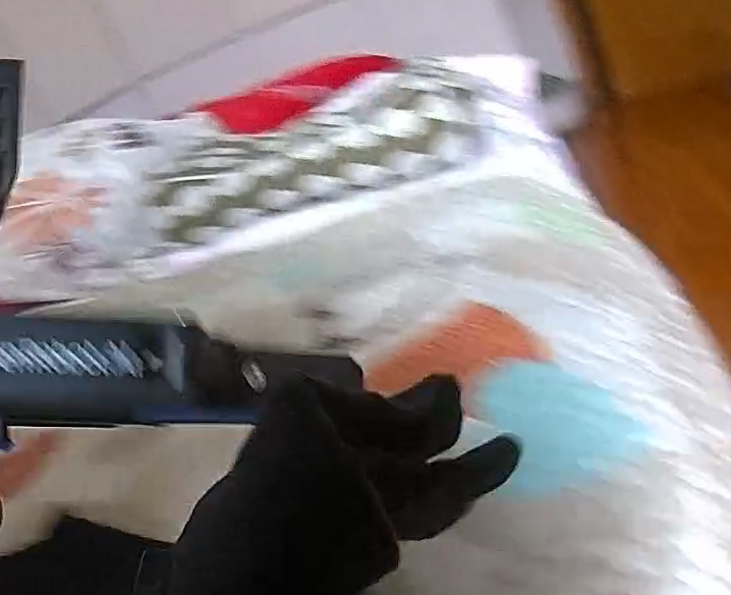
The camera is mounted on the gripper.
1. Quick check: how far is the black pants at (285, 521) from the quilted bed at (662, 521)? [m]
Somewhere around 0.190 m.
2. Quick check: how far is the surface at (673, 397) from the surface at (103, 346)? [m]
Somewhere around 0.294 m.
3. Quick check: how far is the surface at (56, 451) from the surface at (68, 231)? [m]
Somewhere around 0.423 m.
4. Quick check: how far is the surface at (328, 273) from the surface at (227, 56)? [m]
Somewhere around 1.812 m.
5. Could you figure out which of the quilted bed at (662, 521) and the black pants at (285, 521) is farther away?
That's the quilted bed.
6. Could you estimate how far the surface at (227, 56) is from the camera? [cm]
That's 209.2 cm.
